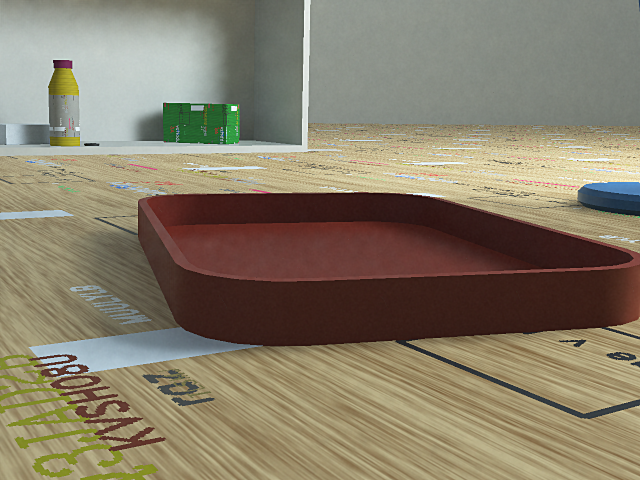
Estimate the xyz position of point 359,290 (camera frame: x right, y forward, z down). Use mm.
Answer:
(15, 310, 19)

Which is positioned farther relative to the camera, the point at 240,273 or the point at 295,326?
the point at 240,273

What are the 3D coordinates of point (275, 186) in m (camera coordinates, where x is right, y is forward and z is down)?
(-0.048, 0.901, -0.058)

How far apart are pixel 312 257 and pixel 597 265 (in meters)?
0.15

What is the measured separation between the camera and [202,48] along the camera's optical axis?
5.374ft

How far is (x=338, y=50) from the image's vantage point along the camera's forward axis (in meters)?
4.12

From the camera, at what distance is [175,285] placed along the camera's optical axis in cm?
33.4

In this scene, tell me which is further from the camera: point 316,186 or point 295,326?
point 316,186

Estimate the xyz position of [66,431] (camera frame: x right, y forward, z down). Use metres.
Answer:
(-0.068, 0.223, 0.052)

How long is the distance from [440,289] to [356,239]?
21.9 centimetres

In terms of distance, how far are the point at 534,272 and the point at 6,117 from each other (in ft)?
4.33

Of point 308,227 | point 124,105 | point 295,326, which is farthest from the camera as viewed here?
point 124,105

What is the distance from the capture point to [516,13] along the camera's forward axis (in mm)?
4720

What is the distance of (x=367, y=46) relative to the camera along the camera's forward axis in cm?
421.3

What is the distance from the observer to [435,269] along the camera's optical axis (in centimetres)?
44.3

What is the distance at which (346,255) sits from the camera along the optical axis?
47.8 cm

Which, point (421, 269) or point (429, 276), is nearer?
point (429, 276)

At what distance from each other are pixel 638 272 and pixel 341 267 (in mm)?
153

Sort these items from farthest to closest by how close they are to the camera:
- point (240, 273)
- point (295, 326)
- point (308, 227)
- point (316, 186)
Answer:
point (316, 186) → point (308, 227) → point (240, 273) → point (295, 326)

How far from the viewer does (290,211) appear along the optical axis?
23.75 inches

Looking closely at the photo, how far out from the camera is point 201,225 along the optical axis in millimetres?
582

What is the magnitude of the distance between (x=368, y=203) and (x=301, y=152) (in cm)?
95.0
